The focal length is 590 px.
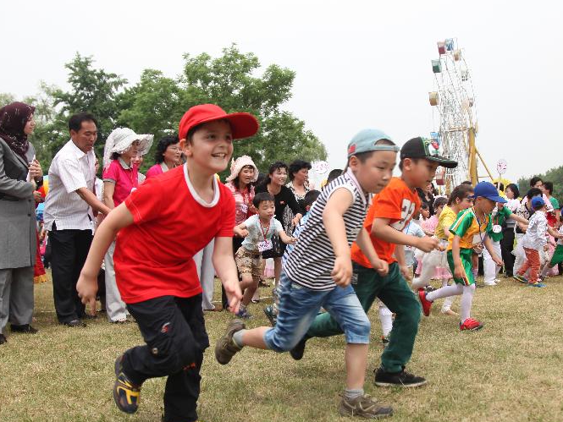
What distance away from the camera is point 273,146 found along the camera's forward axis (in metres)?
38.3

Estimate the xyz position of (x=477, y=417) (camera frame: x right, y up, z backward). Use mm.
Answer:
(1163, -1223, -3476)

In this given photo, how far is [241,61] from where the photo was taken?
38.5 m

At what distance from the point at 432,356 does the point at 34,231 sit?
4.36m

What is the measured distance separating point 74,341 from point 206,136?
11.6ft

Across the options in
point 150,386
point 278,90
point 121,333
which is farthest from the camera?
point 278,90

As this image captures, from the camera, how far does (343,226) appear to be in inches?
134

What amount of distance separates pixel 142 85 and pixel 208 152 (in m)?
38.5

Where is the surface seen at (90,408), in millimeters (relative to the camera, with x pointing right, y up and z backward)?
(-1248, -1292, -3811)

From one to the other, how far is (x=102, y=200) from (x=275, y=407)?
166 inches

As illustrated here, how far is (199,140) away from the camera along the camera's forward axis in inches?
127

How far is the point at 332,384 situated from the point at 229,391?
30.6 inches

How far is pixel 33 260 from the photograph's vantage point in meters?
6.33

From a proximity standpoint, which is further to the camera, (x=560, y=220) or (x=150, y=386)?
(x=560, y=220)

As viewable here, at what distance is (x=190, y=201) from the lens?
3247 mm

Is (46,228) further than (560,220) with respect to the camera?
No

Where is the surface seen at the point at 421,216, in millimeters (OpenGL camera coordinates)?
(2624, -110, -11018)

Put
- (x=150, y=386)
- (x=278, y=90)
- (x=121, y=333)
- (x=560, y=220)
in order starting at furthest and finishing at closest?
(x=278, y=90) > (x=560, y=220) > (x=121, y=333) > (x=150, y=386)

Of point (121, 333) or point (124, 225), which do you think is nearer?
point (124, 225)

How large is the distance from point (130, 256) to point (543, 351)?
12.0 ft

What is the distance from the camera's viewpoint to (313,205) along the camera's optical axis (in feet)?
12.8

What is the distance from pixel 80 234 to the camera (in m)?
6.86

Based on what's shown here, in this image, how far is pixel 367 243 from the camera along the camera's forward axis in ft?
13.3
